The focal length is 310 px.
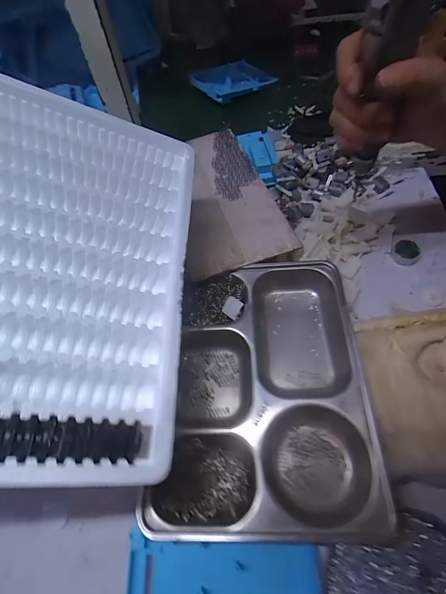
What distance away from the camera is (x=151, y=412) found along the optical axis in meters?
0.23

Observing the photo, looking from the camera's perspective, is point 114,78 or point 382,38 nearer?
point 382,38

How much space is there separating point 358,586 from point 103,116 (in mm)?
504

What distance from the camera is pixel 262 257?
0.40 meters

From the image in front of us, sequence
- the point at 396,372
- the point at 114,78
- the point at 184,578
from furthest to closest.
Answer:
1. the point at 114,78
2. the point at 396,372
3. the point at 184,578

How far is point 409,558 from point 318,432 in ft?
0.39

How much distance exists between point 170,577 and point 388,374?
27.9 cm

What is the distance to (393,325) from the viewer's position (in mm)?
344

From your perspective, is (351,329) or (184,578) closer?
(184,578)

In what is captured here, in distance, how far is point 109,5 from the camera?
0.62m

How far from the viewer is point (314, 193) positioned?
0.49 metres

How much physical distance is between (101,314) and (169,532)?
197 mm

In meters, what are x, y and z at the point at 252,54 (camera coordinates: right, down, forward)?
(0.070, -0.581, 0.740)

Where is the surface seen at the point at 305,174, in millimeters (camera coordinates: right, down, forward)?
(136, -202, 509)

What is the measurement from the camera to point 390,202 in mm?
489

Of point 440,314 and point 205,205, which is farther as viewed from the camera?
point 205,205

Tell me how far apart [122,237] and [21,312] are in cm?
10.9

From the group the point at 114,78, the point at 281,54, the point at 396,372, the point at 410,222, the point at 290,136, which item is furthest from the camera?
the point at 281,54

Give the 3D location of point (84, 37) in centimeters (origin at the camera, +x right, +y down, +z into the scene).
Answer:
(-17.1, -31.9, 38.1)

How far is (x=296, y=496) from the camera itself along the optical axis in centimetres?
29.2

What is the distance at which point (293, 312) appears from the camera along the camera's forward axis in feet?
1.31

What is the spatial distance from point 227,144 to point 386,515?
53.1 cm

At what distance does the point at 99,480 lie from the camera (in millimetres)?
189
